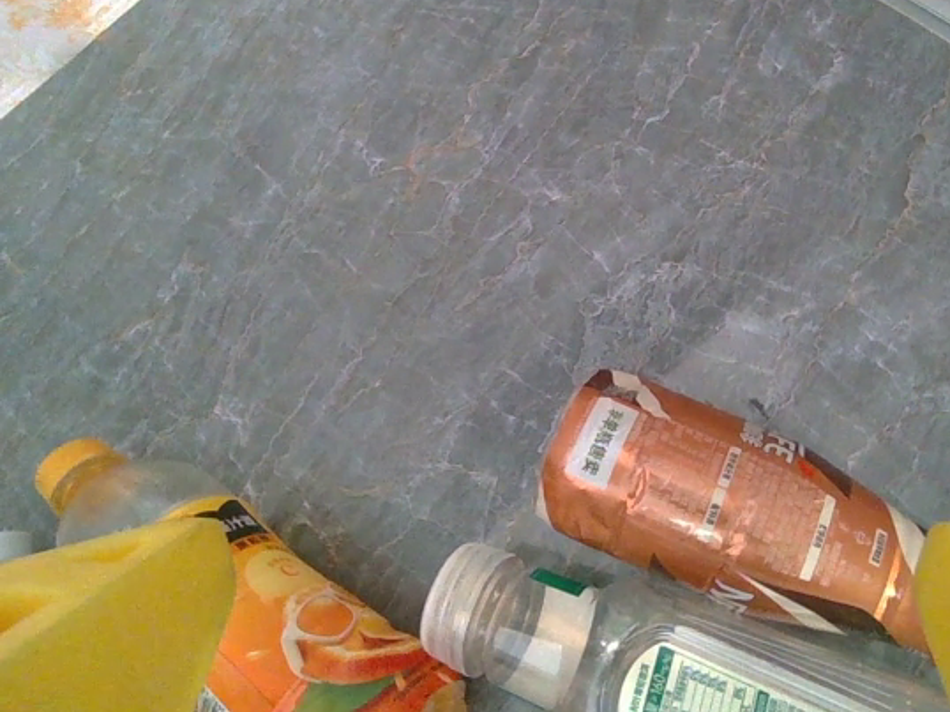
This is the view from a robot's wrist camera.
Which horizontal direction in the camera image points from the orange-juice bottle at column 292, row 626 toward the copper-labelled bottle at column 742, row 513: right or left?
right
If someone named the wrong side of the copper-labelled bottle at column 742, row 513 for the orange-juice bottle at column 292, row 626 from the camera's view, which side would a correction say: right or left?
left
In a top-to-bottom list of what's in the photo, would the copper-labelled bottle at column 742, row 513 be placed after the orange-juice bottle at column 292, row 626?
no
